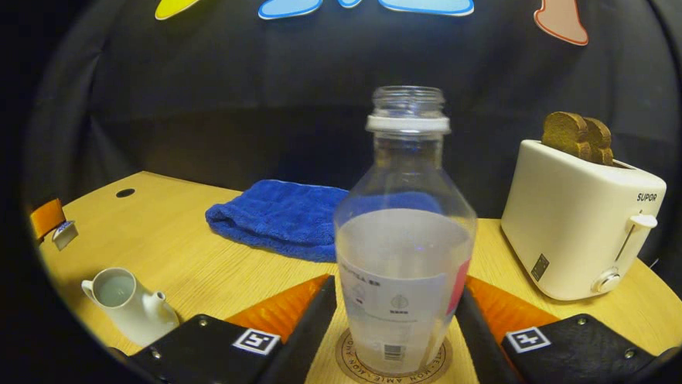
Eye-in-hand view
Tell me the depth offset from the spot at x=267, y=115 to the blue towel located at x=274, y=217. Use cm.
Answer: Approx. -7.8 cm
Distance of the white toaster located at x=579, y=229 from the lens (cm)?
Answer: Approx. 13.3 cm
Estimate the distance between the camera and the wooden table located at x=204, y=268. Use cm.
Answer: Approx. 24.7 cm
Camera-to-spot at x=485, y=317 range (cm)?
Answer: Approx. 8.7 cm
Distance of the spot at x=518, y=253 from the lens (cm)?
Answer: Approx. 24.0 cm
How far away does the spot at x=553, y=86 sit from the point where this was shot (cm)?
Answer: Approx. 24.8 cm
